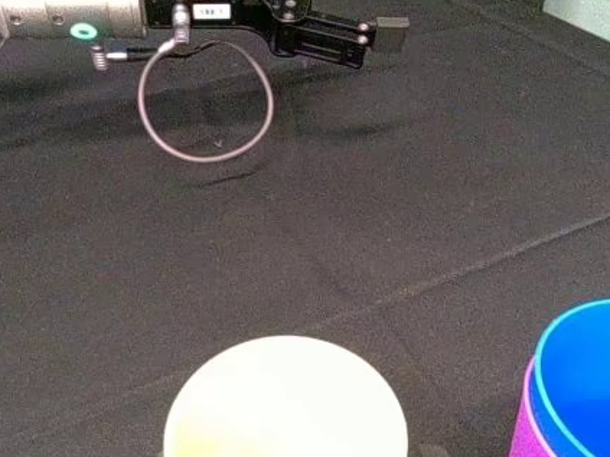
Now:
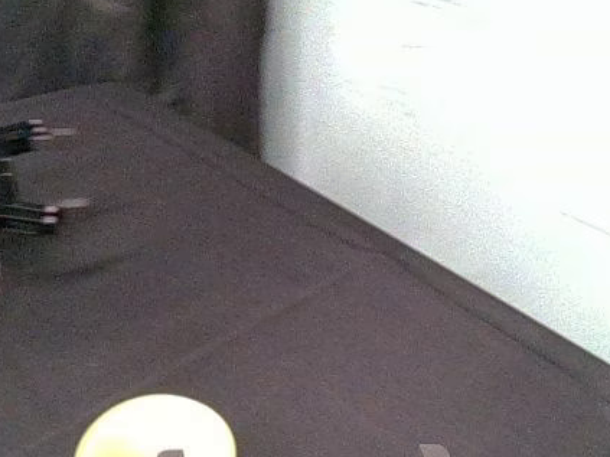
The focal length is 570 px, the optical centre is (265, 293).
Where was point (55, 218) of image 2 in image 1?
[366, 39]
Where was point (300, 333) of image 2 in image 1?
out of view
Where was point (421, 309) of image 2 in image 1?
out of view
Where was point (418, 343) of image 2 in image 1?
out of view
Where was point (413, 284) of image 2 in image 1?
out of view
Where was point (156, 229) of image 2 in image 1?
[446, 93]
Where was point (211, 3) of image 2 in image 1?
out of view
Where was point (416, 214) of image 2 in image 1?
out of view
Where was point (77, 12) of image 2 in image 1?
out of view
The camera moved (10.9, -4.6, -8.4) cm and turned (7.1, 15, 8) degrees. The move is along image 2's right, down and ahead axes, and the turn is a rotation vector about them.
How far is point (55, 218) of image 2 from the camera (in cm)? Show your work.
Match in image 1: (366, 39)
Lens distortion: small
With the camera's turn undone = (366, 39) rotated by (-7.1, -15, -8) degrees = (185, 120)
Parallax in x = 185 − 55 = 130 px
Pixels from centre = 185 − 265 = -80 px
Depth = (focal length × move right − pixels from centre × move ahead) / parallax = (570 × 10.9 − (-80) × (-8.4)) / 130 = (6213 − 672) / 130 = 5541 / 130 = 42.6 cm
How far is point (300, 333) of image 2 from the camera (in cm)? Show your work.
Match in image 1: out of view, so can't triangulate
Depth by eye ≈ 45.0 cm
